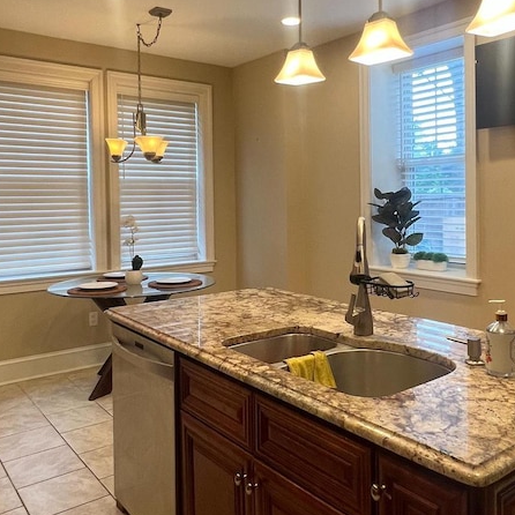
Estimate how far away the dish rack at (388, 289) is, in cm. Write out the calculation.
Edge pixels: (350, 281), (417, 293)
Physical size ≈ 22.3 cm
Size in the image = √((417 - 350)² + (293 - 281)²) = 68 px
Focal length ≈ 540 px
Depth = focal length × physical size / size in the image = 540 × 22.3 / 68 = 177.1 cm
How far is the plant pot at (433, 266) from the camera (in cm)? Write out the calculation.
Edge pixels: (414, 265), (447, 267)
Physical size ≈ 23.4 cm
Size in the image = √((447 - 414)² + (267 - 265)²) = 33 px
Depth = focal length × physical size / size in the image = 540 × 23.4 / 33 = 382.9 cm
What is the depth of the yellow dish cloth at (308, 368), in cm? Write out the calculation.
Edge pixels: (287, 370), (332, 370)
Physical size ≈ 14.4 cm
Size in the image = 332 - 287 = 45 px
Depth = focal length × physical size / size in the image = 540 × 14.4 / 45 = 172.8 cm
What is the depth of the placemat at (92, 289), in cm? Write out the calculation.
Edge pixels: (67, 291), (125, 288)
Physical size ≈ 39.3 cm
Size in the image = √((125 - 67)² + (291 - 288)²) = 58 px
Depth = focal length × physical size / size in the image = 540 × 39.3 / 58 = 365.9 cm
